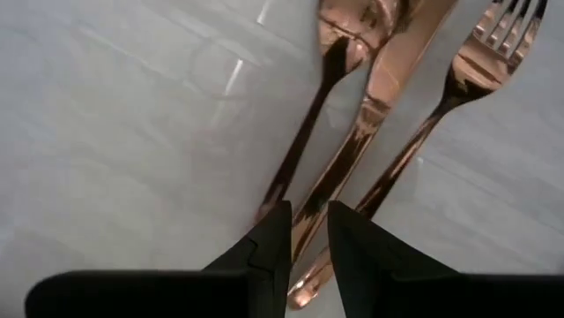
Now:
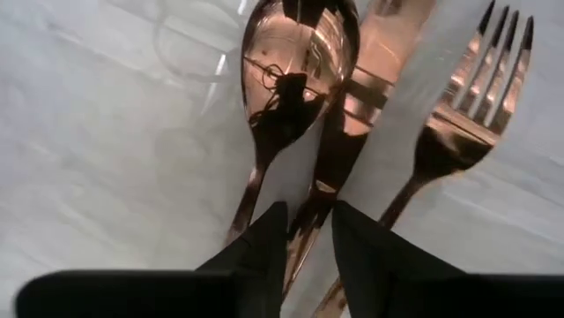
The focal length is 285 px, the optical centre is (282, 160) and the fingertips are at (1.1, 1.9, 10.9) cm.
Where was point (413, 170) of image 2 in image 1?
[443, 95]
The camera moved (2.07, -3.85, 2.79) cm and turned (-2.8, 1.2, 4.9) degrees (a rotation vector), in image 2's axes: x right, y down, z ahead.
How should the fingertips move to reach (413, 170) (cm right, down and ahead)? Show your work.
In image 1: (443, 95)
Lens distortion: small
With the camera's turn undone = (443, 95) rotated by (2.8, -1.2, -4.9) degrees = (431, 68)
Disparity in y = 68 - 170 = -102 px
Pixels from centre = 68 - 160 = -92 px
Depth = (focal length * move down - pixels from centre * move ahead) / disparity = (285 * (-3.85) - (-92) * 2.79) / (-102) = (-1097.25 - (-256.68)) / (-102) = -840.57 / (-102) = 8.2 cm
Right of the camera = (x - centre x) * depth / focal length = (413 - 282) * 8.2 / 285 = 3.8 cm
Down from the camera = (y - centre y) * depth / focal length = (170 - 160) * 8.2 / 285 = 0.3 cm
Offset = (right, down, depth) - fingertips = (3.8, 0.3, 8.2) - (1.1, 1.9, 10.9) = (2.7, -1.6, -2.7) cm
Between the fingers? no
